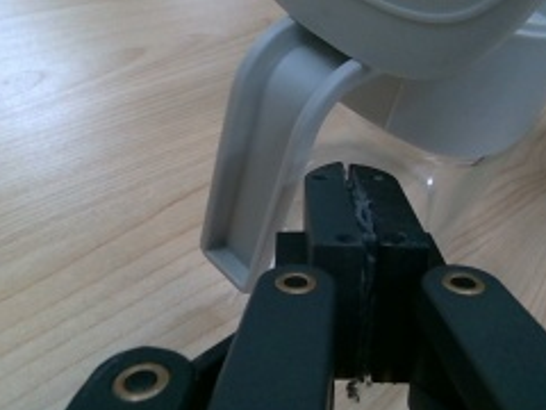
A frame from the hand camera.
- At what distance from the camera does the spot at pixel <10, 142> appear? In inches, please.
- 7.6 in.
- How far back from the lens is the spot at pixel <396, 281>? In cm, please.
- 8.1 cm.
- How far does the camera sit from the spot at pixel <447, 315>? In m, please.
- 0.067 m.
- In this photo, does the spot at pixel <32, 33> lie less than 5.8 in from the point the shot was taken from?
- No.
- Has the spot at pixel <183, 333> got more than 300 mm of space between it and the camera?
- No.
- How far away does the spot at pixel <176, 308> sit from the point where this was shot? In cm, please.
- 15.7 cm.
